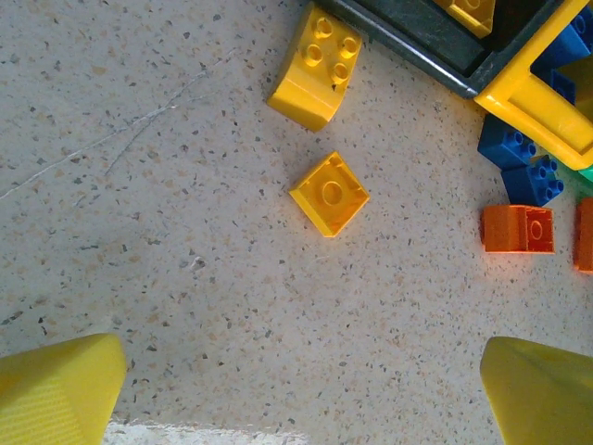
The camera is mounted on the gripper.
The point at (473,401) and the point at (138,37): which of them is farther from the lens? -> the point at (473,401)
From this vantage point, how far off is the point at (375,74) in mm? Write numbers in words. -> two hundred seventeen millimetres
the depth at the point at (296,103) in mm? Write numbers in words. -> one hundred seventy-eight millimetres
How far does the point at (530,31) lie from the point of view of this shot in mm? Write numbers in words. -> one hundred eighty-eight millimetres
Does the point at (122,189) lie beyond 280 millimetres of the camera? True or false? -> false
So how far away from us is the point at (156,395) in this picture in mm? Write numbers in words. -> one hundred forty-nine millimetres
